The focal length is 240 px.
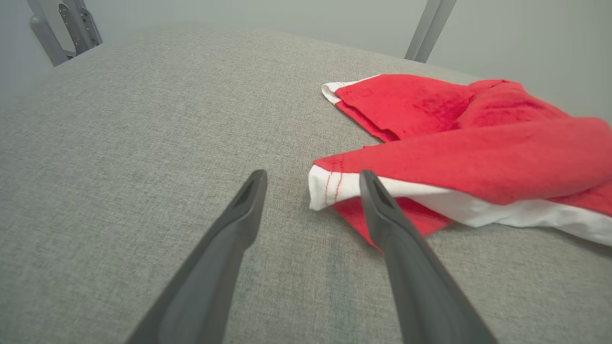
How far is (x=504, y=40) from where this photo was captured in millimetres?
595

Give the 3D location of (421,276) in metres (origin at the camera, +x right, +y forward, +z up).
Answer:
(0.030, 0.062, -0.031)

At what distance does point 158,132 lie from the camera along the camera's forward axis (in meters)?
0.17

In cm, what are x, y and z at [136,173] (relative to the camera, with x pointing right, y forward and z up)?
(-11.2, 14.8, -0.7)

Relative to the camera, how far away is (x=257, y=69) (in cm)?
25.4

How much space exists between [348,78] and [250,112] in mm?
127

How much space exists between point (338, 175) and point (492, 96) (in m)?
0.17

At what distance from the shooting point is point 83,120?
174mm

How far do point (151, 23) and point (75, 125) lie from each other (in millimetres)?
707

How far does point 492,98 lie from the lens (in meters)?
0.20

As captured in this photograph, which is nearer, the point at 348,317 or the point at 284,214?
the point at 348,317

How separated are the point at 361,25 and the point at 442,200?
24.82 inches

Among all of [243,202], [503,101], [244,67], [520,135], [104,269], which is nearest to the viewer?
[243,202]

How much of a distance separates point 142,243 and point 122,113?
0.12 metres

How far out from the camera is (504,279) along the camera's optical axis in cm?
13.4

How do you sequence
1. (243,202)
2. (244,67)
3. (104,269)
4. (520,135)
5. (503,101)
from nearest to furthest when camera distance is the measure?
(243,202) < (104,269) < (520,135) < (503,101) < (244,67)

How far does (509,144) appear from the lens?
136 mm

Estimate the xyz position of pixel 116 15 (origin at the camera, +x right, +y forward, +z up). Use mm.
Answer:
(-587, 675, 450)

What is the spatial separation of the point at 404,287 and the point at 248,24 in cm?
74.9

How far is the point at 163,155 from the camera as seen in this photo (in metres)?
0.16

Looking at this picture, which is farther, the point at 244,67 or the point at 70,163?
the point at 244,67

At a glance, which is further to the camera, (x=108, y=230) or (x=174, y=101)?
(x=174, y=101)

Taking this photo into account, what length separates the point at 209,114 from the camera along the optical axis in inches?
7.57
